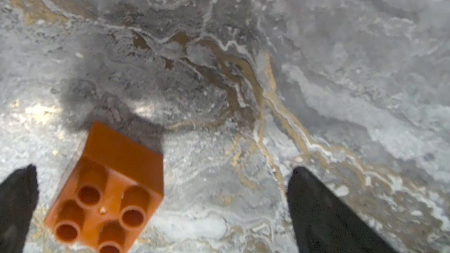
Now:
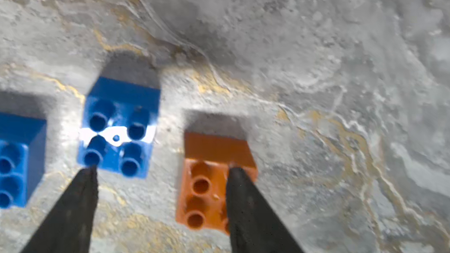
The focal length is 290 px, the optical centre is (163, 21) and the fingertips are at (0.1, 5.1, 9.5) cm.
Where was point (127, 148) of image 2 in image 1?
out of view
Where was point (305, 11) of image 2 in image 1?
out of view
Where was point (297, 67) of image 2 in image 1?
out of view
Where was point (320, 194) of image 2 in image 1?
[204, 139]
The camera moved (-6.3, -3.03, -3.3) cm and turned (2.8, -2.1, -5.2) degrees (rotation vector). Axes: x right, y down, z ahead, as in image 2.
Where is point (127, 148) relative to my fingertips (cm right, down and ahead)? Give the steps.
Same point in image 1: out of view, so can't triangulate
Estimated depth ~ 12.4 cm
Right of the camera ~ -1.5 cm
Down from the camera ~ 5.1 cm
Offset = (right, down, depth) - fingertips = (-1.5, 5.1, 12.4) - (0.1, 5.1, 9.5) = (-1.6, 0.0, 2.9) cm
Between the fingers? no
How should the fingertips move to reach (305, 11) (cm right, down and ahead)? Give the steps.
Same point in image 1: out of view, so can't triangulate
Estimated depth ~ 13.0 cm
Right of the camera = (x - centre x) * depth / focal length = (305 - 163) * 13.0 / 290 = 6.4 cm
Down from the camera = (y - centre y) * depth / focal length = (11 - 21) * 13.0 / 290 = -0.4 cm
Offset = (right, down, depth) - fingertips = (6.4, -0.4, 13.0) - (0.1, 5.1, 9.5) = (6.3, -5.5, 3.5) cm
Between the fingers? no
